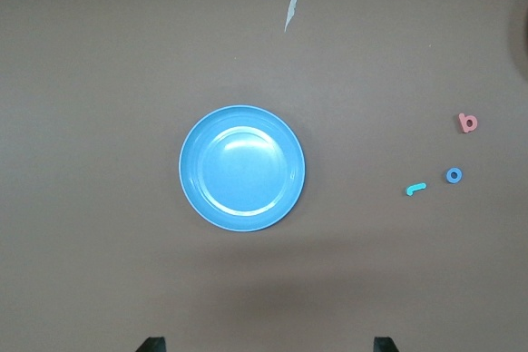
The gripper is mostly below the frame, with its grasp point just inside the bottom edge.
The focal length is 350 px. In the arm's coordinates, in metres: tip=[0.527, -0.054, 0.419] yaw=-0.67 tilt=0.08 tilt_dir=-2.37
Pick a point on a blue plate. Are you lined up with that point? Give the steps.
Blue plate: pixel (240, 158)
Where the gripper would land: (289, 208)
Gap right in the image ~ -0.078 m
Gap up in the image ~ 0.080 m
Image right, in the arm's axes = (cos(yaw), sin(yaw)) = (cos(-0.67), sin(-0.67)) = (0.784, -0.621)
Image up, in the arm's axes = (-sin(yaw), cos(yaw)) = (0.621, 0.784)
Move = gap right * image right + gap up * image up = -0.078 * (0.784, -0.621) + 0.080 * (0.621, 0.784) = (-0.011, 0.111) m
New position = tip + move = (0.527, -0.054) + (-0.011, 0.111) = (0.516, 0.057) m
Length of the move = sqrt((-0.011)**2 + 0.111**2) = 0.112 m
Lined up (within 0.02 m)? 0.112 >= 0.02, so no
